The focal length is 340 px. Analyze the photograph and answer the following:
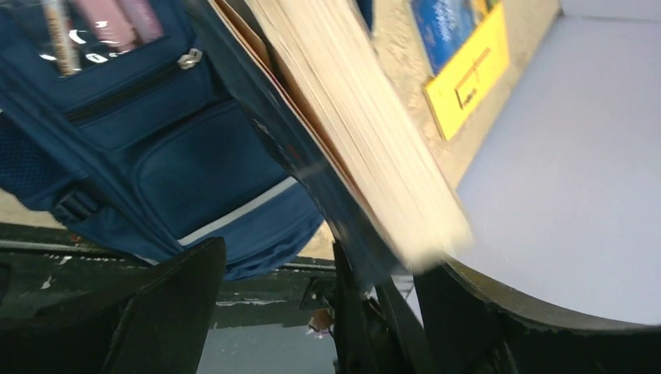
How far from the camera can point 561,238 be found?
27.58 inches

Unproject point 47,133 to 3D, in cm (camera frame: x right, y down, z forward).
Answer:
(-21.8, -4.2, 25.2)

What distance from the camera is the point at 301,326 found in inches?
26.01

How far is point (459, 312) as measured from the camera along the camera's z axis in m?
0.09

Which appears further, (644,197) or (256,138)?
(644,197)

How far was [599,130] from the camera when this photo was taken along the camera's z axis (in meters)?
0.70

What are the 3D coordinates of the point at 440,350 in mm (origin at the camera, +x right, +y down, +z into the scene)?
(34, 53, 109)

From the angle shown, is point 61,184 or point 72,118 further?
point 61,184

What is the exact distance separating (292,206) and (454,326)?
0.32m

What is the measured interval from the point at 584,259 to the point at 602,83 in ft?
1.24

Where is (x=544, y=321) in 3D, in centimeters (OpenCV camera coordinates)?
(3.9, 2.5, 6.2)

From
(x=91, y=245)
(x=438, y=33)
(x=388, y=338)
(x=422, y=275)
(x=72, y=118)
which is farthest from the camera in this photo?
(x=438, y=33)

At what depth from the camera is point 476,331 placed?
82 mm

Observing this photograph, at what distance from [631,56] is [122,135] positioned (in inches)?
36.61

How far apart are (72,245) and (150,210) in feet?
0.38

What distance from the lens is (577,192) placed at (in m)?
0.70

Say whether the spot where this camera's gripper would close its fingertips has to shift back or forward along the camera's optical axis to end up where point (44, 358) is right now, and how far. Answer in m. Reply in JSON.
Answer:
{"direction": "back", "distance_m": 0.093}

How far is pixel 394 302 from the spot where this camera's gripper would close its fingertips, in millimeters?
87

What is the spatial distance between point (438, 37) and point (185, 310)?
55.9 centimetres

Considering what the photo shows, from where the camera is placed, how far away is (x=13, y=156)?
9.99 inches

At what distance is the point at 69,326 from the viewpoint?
6.0 centimetres

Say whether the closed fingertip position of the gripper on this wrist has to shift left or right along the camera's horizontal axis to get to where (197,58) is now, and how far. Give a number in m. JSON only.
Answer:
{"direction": "left", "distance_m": 0.105}

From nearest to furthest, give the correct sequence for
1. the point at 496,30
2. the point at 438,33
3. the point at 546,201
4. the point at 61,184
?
the point at 61,184
the point at 438,33
the point at 496,30
the point at 546,201

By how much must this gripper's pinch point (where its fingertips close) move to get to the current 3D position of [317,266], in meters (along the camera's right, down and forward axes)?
(-0.024, 0.118, 0.471)

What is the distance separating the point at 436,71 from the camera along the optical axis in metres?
0.58

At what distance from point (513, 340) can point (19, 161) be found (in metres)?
0.34
